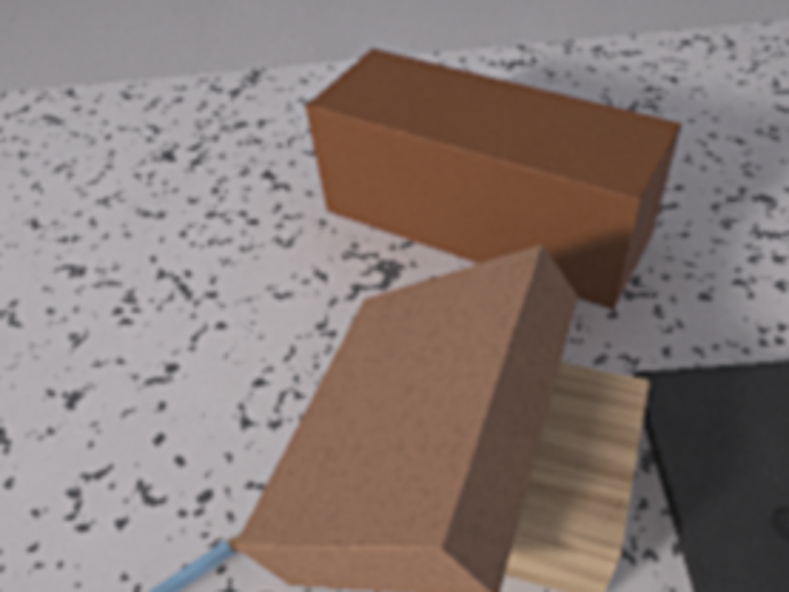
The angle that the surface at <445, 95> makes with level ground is 0 degrees.
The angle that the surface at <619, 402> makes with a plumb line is 90 degrees.
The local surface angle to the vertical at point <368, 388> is 56 degrees.
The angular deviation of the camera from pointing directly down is 44 degrees.
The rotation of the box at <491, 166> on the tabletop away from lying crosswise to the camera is 31 degrees.
